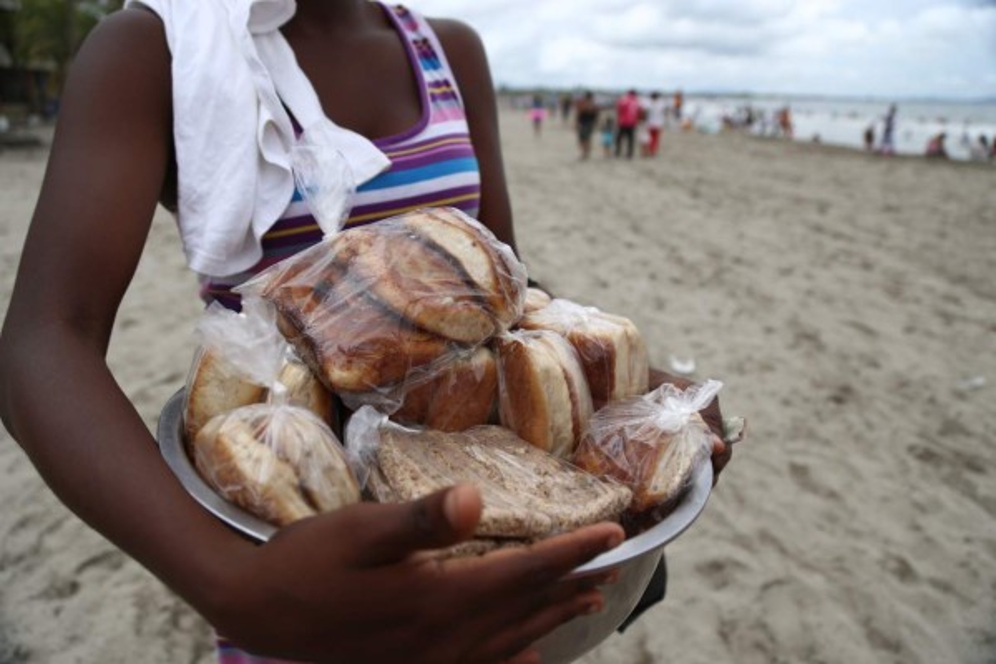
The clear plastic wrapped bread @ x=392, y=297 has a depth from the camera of 0.510 m.
